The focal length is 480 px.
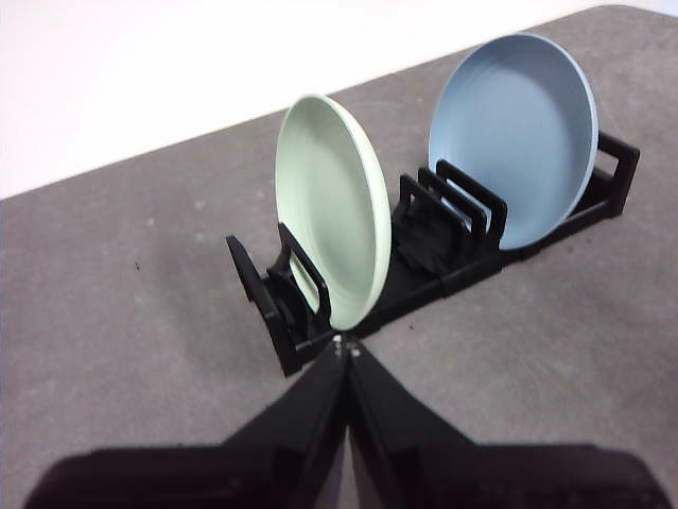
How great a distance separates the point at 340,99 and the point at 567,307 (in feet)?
1.771

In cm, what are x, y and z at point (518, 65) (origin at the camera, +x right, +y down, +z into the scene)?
(17.4, -18.4, 46.9)

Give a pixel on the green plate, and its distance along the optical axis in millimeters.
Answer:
[330, 206], 450 millimeters

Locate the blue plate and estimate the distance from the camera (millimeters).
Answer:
(516, 135), 479 millimeters

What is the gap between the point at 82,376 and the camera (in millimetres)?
450

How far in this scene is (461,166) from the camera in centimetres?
53.1

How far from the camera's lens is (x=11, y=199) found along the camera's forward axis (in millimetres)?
715

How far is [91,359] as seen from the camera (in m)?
0.465

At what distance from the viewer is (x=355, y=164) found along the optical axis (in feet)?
1.265

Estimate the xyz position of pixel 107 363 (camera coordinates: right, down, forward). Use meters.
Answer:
(-0.217, 0.103, 0.458)

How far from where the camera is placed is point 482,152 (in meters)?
0.512

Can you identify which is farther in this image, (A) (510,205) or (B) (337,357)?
(A) (510,205)

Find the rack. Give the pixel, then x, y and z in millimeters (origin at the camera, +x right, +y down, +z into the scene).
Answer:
(445, 270), at (101, 15, 458)

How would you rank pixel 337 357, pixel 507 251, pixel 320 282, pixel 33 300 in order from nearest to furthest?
pixel 337 357 → pixel 320 282 → pixel 507 251 → pixel 33 300

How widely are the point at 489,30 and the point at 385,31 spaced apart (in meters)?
0.232

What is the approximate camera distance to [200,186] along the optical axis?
2.214 feet

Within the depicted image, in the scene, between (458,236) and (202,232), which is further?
(202,232)

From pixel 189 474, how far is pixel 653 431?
391mm

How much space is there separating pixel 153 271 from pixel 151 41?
355mm

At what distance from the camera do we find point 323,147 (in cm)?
43.6
